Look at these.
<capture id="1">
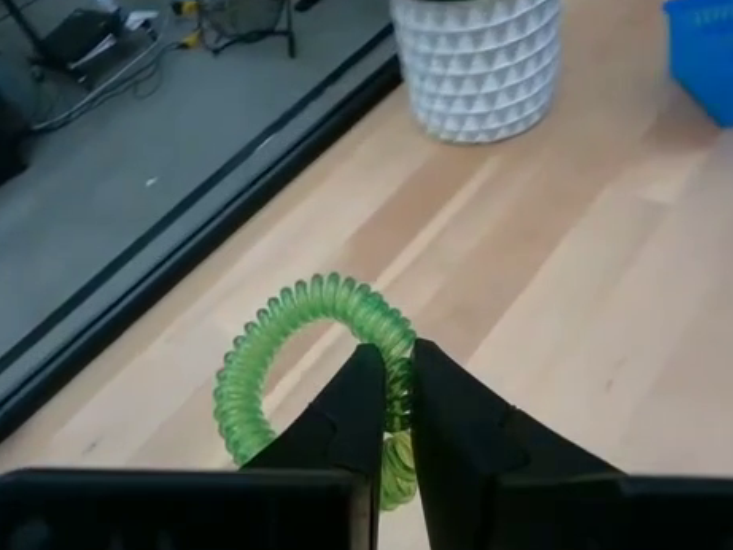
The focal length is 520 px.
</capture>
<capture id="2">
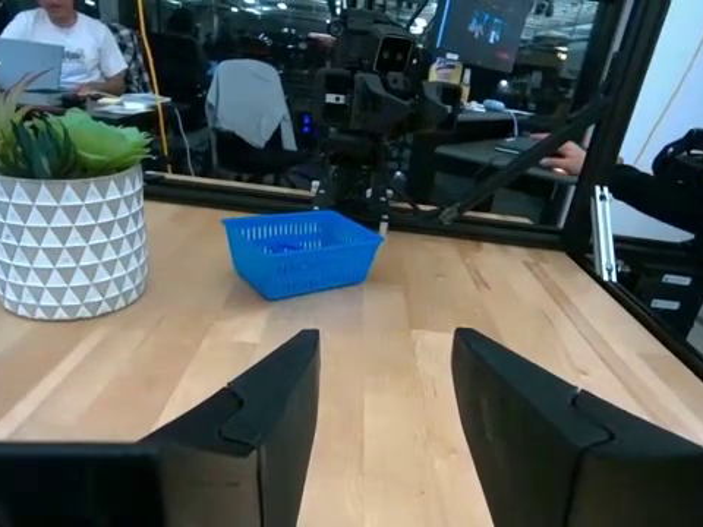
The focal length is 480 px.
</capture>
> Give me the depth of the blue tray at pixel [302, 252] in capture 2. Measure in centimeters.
Around 48.7 cm.
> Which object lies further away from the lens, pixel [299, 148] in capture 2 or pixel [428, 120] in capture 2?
Pixel [299, 148] in capture 2, it's more distant.
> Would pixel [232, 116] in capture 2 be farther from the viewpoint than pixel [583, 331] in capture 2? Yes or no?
yes
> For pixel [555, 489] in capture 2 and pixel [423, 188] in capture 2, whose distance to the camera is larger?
Farther: pixel [423, 188] in capture 2
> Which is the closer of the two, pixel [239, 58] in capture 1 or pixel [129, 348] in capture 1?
Looks like pixel [129, 348] in capture 1.
